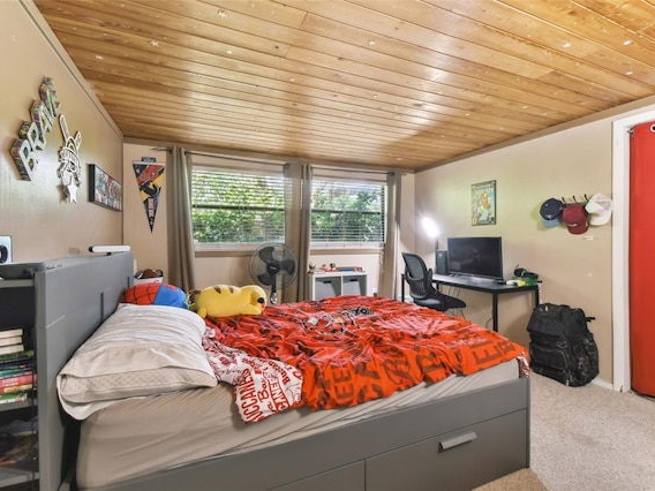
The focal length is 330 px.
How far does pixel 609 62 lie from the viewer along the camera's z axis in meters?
1.89

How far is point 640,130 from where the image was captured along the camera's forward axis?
243cm

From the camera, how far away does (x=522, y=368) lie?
1.74m

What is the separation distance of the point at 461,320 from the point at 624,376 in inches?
63.0

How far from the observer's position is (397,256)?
474 centimetres

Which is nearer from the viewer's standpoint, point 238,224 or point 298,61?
point 298,61

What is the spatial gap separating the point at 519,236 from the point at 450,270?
34.8 inches

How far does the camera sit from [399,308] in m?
2.55

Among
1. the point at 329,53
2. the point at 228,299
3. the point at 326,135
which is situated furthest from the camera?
the point at 326,135

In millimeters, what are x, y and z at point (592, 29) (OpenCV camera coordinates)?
(1305, -1064, 1582)

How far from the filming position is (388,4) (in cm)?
146

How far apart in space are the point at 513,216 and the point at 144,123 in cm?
371

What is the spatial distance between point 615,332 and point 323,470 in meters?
2.64

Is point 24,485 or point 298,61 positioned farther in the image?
point 298,61

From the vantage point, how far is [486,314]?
379 centimetres

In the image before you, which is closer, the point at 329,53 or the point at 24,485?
the point at 24,485

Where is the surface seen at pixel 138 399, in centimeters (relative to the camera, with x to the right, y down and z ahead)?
(-63, 52, 116)

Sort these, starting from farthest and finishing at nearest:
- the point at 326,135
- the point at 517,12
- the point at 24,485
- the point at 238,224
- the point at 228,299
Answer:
the point at 238,224 > the point at 326,135 > the point at 228,299 > the point at 517,12 > the point at 24,485

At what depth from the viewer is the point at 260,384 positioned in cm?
125

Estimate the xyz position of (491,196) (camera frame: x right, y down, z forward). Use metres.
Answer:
(1.84, -0.55, 3.65)

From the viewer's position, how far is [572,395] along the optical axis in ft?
8.13

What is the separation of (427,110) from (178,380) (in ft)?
8.27

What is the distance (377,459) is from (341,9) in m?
1.97
